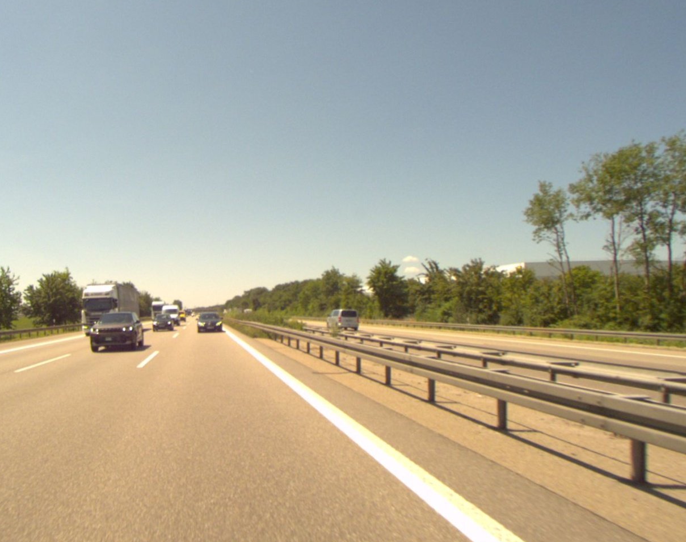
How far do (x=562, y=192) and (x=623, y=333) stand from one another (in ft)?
44.6

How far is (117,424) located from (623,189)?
34.9m

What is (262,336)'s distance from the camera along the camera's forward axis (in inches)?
1095

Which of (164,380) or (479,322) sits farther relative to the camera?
(479,322)

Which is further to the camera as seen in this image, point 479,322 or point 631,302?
point 479,322

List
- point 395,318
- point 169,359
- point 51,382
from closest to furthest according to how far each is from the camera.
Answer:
point 51,382, point 169,359, point 395,318

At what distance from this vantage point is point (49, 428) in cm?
648

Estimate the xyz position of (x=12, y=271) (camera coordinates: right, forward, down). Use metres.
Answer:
(-29.84, 40.93, -0.26)

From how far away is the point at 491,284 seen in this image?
5246 centimetres

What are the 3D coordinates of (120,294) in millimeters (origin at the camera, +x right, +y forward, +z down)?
(-17809, 38226, 1753)

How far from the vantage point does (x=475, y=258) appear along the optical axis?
54.6 metres

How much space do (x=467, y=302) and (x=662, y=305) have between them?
63.1 ft

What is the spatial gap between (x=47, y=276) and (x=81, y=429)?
55.0 meters

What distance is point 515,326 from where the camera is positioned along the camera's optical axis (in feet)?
138

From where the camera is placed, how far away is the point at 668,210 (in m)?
36.3

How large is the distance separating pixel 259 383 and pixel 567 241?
36035 mm

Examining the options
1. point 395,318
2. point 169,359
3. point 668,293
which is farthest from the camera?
point 395,318

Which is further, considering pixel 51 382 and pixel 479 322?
pixel 479 322

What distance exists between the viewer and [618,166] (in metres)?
36.1

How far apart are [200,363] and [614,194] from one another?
29925 millimetres

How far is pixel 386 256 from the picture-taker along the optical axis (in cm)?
7918

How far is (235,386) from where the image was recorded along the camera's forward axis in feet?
35.2

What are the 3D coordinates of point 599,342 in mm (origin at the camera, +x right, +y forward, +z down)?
(13323, 33510, 4195)
